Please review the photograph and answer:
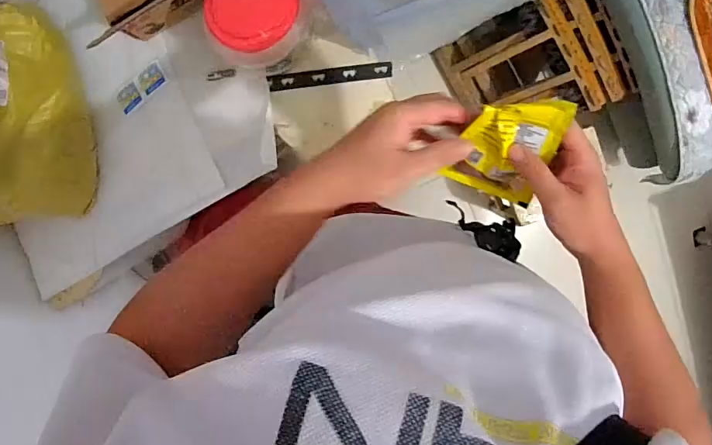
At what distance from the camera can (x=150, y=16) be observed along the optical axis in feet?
2.004

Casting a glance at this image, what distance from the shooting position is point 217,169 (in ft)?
2.369

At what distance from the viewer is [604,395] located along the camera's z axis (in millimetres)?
243

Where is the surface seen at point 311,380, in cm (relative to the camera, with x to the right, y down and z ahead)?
(-2.2, 7.0, 20.5)

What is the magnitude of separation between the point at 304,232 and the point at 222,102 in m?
0.401

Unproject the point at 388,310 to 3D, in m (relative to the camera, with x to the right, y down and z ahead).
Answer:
(0.018, 0.050, 0.269)

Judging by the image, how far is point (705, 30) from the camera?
2.510 ft

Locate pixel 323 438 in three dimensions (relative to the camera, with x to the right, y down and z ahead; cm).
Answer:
(-1.6, 8.9, 18.4)

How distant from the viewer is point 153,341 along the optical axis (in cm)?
33.8

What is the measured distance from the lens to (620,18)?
2.912ft

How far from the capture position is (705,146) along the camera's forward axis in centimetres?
87.1

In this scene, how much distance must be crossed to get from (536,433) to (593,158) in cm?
24.1

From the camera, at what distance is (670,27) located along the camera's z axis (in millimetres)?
790

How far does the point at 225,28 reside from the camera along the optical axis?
20.39 inches

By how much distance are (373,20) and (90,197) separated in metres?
0.541

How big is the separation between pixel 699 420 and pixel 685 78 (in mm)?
822
